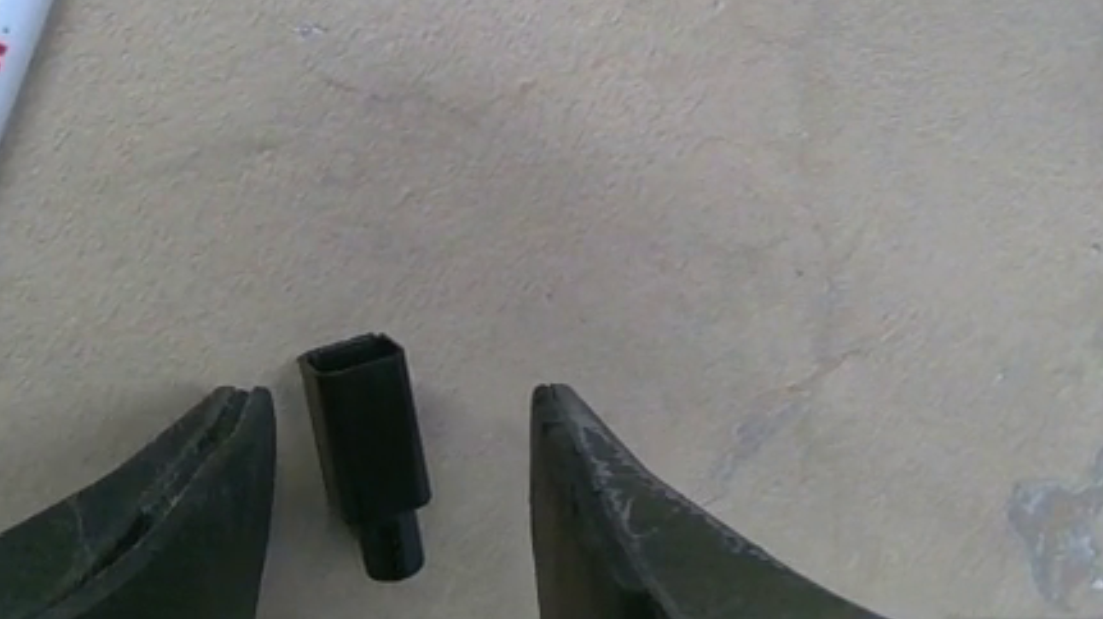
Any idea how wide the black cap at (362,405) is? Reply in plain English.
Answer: The black cap at (362,405) is approximately 14 mm in width.
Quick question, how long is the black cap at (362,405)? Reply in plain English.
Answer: Along its longest axis, the black cap at (362,405) measures 36 mm.
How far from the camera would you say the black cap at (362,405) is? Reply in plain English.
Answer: From the viewpoint of this photo, the black cap at (362,405) is 153 mm away.
